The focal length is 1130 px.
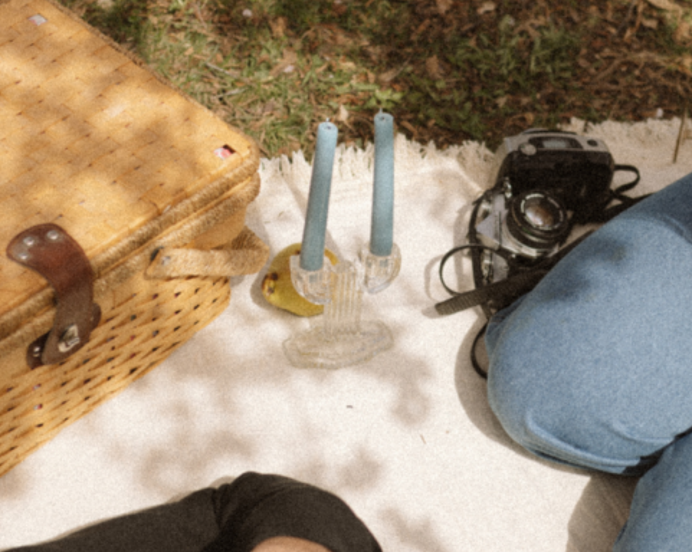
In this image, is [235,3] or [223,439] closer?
[223,439]

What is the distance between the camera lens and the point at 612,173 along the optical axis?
2753mm

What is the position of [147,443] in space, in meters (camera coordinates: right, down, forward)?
(-0.41, 0.35, 2.49)

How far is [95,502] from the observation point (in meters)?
2.41

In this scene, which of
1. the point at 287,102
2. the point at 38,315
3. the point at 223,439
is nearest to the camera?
the point at 38,315

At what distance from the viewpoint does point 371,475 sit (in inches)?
96.8

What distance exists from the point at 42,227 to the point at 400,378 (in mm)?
879

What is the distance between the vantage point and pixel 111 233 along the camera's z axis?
7.03 feet

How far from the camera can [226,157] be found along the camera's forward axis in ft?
7.45

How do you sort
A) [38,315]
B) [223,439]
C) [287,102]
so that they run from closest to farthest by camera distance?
[38,315], [223,439], [287,102]

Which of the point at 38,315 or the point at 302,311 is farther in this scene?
the point at 302,311

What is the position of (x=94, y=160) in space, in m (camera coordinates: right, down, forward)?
(-0.48, -0.22, 2.25)

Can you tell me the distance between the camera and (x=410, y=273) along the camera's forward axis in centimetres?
277

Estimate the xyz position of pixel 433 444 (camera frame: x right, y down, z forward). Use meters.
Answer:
(0.19, 0.37, 2.50)

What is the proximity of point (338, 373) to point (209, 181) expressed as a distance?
59cm

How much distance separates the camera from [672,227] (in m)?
2.31

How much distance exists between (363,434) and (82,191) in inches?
31.4

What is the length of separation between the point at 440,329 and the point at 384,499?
1.47 ft

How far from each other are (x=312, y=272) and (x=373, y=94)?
34.4 inches

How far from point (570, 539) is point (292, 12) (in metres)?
1.78

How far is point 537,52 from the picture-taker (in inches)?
129

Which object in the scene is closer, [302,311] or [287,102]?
[302,311]

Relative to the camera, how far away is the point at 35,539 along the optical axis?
235 cm
